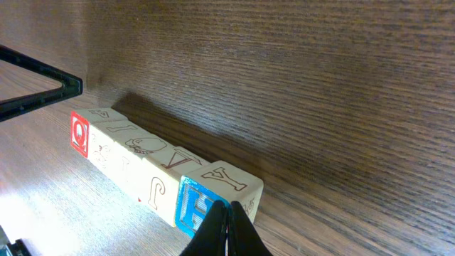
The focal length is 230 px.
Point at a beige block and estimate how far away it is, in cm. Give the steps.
Location: (171, 163)
Endpoints: (151, 207), (182, 147)
Size in pixels = √((182 - 151)² + (207 - 147)²) = 68 px
True size ≈ 3.9 cm
Distance = focal length × true size / size in pixels = 230 × 3.9 / 68 = 13.2 cm
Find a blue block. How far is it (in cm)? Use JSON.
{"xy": [196, 198], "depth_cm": 10.6}
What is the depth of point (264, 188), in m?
0.12
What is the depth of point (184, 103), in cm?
14.7
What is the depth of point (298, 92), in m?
0.10
